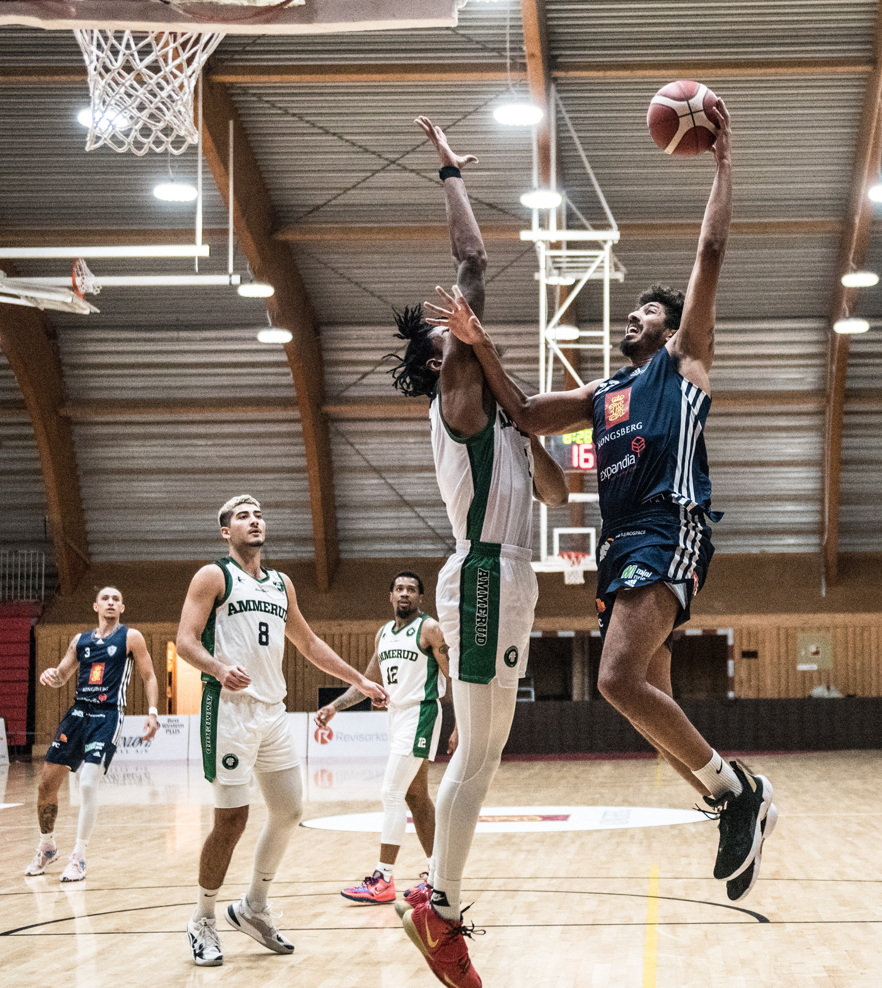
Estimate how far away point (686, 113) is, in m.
4.801
